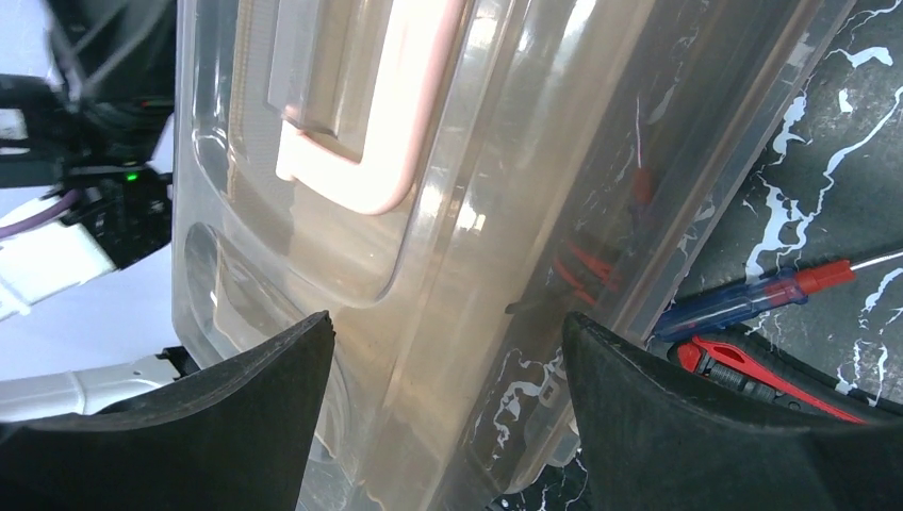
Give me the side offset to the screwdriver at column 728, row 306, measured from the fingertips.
right: 168 millimetres
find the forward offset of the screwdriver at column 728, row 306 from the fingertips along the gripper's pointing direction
65 millimetres
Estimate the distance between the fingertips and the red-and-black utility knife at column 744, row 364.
207 millimetres
